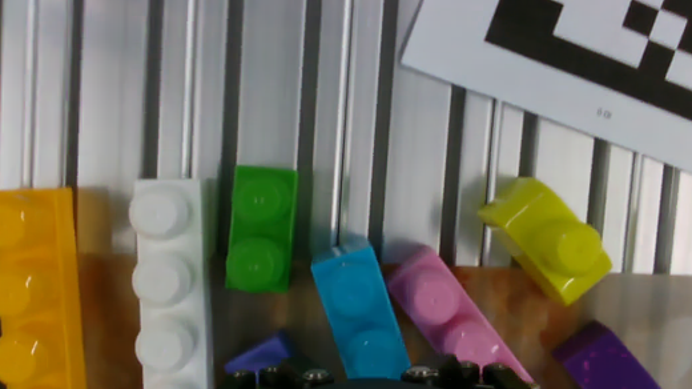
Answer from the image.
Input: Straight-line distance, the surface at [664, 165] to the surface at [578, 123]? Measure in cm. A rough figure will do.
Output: About 6 centimetres, straight-line.
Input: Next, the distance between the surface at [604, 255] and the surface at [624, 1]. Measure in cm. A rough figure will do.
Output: Somewhere around 14 centimetres.
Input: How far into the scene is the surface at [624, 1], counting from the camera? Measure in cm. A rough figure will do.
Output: Roughly 32 centimetres.
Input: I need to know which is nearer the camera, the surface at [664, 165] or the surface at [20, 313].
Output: the surface at [20, 313]
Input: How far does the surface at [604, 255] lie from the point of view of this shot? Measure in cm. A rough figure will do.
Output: That's 29 centimetres.
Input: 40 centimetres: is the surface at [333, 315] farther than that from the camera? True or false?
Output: false
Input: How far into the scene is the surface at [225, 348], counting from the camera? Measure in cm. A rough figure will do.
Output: Close to 32 centimetres.
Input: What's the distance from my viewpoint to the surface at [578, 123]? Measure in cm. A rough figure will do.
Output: Roughly 32 centimetres from the viewpoint.
